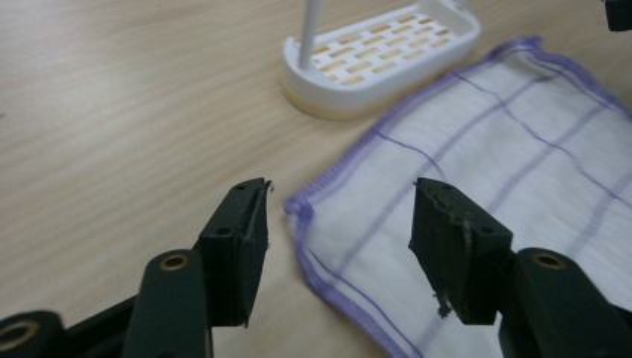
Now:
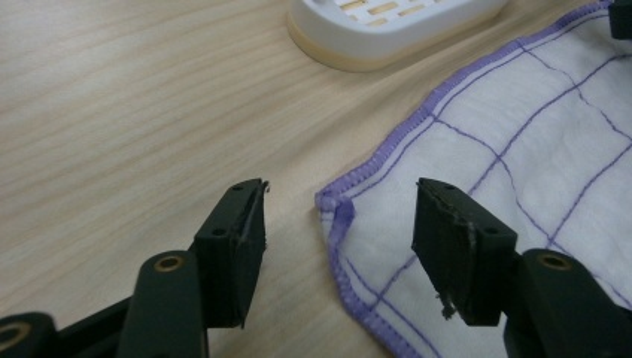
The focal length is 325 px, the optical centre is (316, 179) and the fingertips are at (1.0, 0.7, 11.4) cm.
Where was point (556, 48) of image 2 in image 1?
[488, 74]
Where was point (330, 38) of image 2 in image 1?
[313, 95]
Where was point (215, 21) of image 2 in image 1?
[221, 85]
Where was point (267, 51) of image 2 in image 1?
[264, 107]
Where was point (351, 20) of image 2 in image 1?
[329, 80]
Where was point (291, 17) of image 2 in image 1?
[283, 79]
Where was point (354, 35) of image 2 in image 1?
[331, 92]
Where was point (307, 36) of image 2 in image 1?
[295, 94]
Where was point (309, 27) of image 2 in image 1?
[296, 87]
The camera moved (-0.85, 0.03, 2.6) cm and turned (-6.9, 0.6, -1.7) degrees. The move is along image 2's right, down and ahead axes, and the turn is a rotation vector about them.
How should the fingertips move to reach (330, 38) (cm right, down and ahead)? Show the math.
Same point in image 1: (313, 95)
Lens distortion: small
Corrected for the turn = (313, 95) rotated by (6.9, -0.6, 1.7) degrees = (313, 52)
Parallax in x = 313 - 330 = -17 px
Pixels from centre = 313 - 316 = -3 px
Depth = (focal length * move right - pixels from centre * move ahead) / parallax = (325 * (-0.85) - (-3) * 2.6) / (-17) = (-276.25 - (-7.8)) / (-17) = -268.45 / (-17) = 15.8 cm
Right of the camera = (x - centre x) * depth / focal length = (330 - 316) * 15.8 / 325 = 0.7 cm
Down from the camera = (y - centre y) * depth / focal length = (38 - 179) * 15.8 / 325 = -6.9 cm
Offset = (right, down, depth) - fingertips = (0.7, -6.9, 15.8) - (1.0, 0.7, 11.4) = (-0.3, -7.6, 4.4) cm
Between the fingers? no
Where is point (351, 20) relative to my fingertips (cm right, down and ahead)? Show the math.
Same point in image 1: (329, 80)
Lens distortion: small
Corrected for the turn = (329, 80) rotated by (6.9, -0.6, 1.7) degrees = (330, 36)
Parallax in x = 330 - 351 = -21 px
Pixels from centre = 330 - 316 = 14 px
Depth = (focal length * move right - pixels from centre * move ahead) / parallax = (325 * (-0.85) - 14 * 2.6) / (-21) = (-276.25 - 36.4) / (-21) = -312.65 / (-21) = 14.9 cm
Right of the camera = (x - centre x) * depth / focal length = (351 - 316) * 14.9 / 325 = 1.6 cm
Down from the camera = (y - centre y) * depth / focal length = (20 - 179) * 14.9 / 325 = -7.3 cm
Offset = (right, down, depth) - fingertips = (1.6, -7.3, 14.9) - (1.0, 0.7, 11.4) = (0.6, -8.0, 3.5) cm
Between the fingers? no
